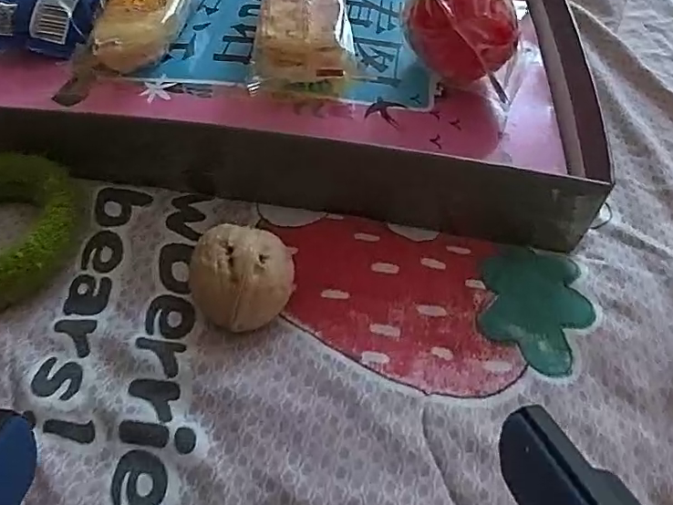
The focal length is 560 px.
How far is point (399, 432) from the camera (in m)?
0.147
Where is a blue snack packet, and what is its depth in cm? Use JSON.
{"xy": [43, 7], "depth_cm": 25.2}
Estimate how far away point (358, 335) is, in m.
0.170
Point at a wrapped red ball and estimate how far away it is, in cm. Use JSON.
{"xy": [460, 23], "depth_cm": 19.7}
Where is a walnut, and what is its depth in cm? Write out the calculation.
Position in the image: (242, 276)
Endpoints: (242, 224), (242, 333)
Apparent span = 333 - 224 = 109 px
True span ≈ 3.3 cm
Distance from the camera = focal length * true span / apparent span = 560 * 3.3 / 109 = 17.0 cm
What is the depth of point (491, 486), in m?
0.135
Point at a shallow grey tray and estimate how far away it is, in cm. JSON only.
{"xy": [257, 162], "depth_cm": 19.5}
